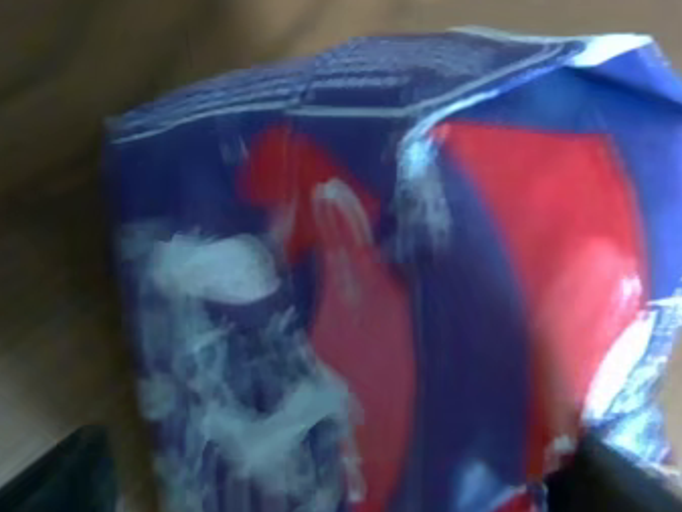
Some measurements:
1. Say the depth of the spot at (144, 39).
16.0 cm
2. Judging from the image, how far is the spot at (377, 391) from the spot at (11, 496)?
4.5 cm
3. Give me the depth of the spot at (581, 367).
8.1 cm
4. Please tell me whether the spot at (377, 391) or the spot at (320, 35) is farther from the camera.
the spot at (320, 35)
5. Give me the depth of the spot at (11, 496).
7.3 cm
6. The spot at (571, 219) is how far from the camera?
8.3 cm
